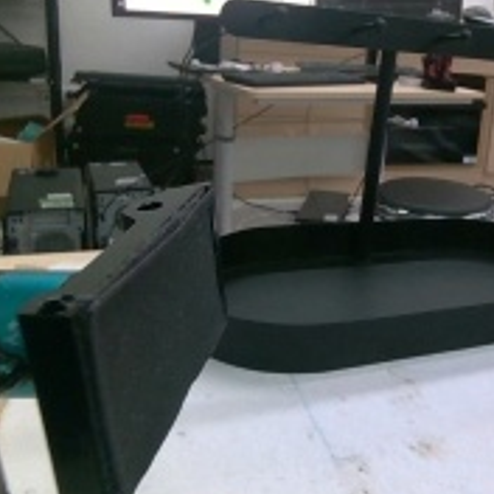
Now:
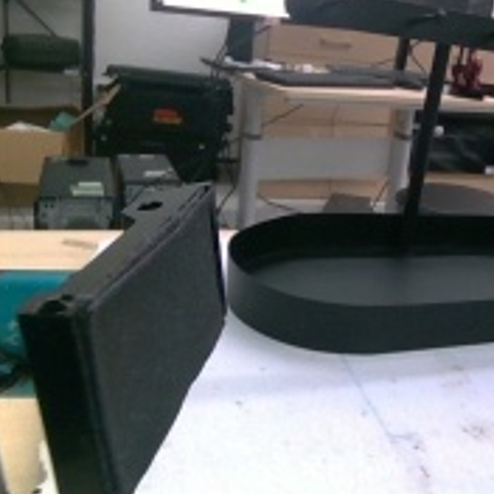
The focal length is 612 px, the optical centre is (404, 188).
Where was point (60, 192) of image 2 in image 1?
[28, 205]
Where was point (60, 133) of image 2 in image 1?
[29, 143]
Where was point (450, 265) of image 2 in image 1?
[409, 270]
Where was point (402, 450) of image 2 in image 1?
[346, 473]
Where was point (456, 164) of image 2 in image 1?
[434, 154]
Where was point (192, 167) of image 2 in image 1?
[165, 172]
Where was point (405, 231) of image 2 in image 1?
[363, 239]
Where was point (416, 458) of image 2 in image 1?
[360, 481]
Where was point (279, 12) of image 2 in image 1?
hidden
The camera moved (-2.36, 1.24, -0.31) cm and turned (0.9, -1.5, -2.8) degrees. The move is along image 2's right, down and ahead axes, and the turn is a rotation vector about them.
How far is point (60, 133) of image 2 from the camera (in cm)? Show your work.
In image 1: (29, 143)
Lens distortion: small
With the camera's turn undone = (29, 143) rotated by (-0.9, 1.5, 2.8) degrees = (53, 136)
Parallax in x = 53 - 60 = -7 px, too small to triangulate
Estimated depth ~ 232.7 cm
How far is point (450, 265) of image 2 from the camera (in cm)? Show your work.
In image 1: (409, 270)
Lens distortion: small
With the camera's turn undone = (409, 270) rotated by (-0.9, 1.5, 2.8) degrees = (421, 280)
Parallax in x = 421 - 450 = -29 px
Pixels from centre = 421 - 404 = 17 px
Depth = (focal length * move right - pixels from centre * move ahead) / parallax = (612 * (-2.36) - 17 * (-0.31)) / (-29) = (-1444.32 - (-5.27)) / (-29) = -1439.05 / (-29) = 49.6 cm
